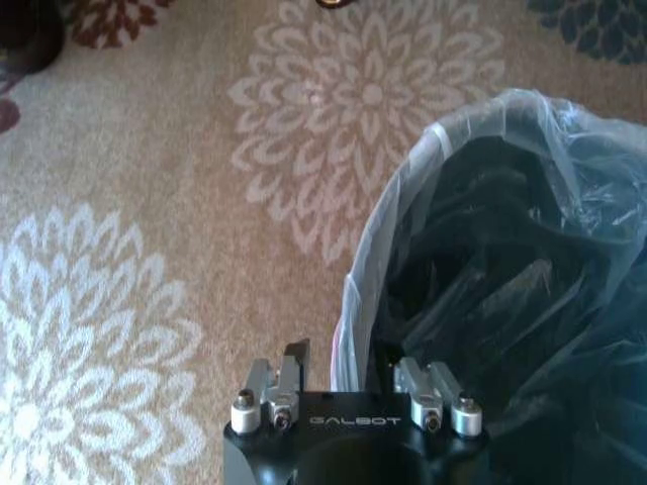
(1) Is point (22, 330) nearer the camera than point (234, 43) is? Answer yes or no.
Solution: Yes
(2) Could you work out the distance between point (168, 427) and point (217, 20) in inches?
Solution: 21.3 inches
(3) Estimate depth: point (168, 427). (in inches)
Solution: 17.7 inches
(4) Please tell me the depth of point (28, 192) as seen from the camera. (in inches)
Solution: 21.6 inches
(5) Point (217, 20) — depth in inches?
Solution: 24.7 inches
